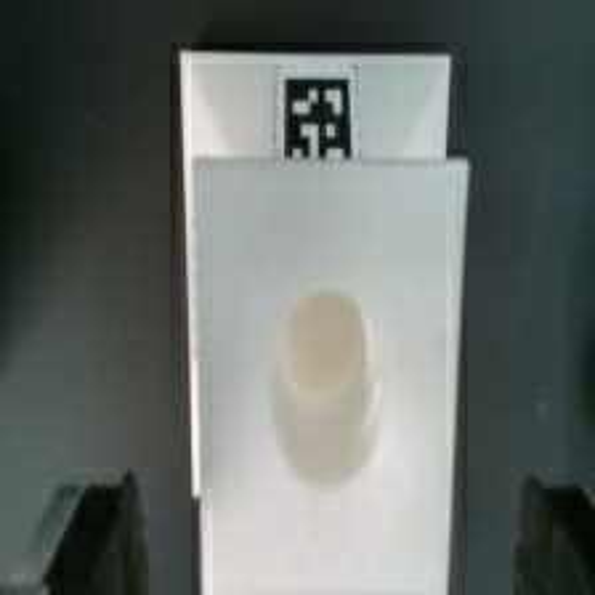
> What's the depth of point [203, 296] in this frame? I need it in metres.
0.087 m
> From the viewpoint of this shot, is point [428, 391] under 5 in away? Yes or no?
yes
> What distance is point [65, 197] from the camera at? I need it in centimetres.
14.6 cm
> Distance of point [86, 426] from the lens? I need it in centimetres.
15.6 cm
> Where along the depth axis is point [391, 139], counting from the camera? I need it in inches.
5.7 in
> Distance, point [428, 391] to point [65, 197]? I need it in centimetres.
12.7 cm
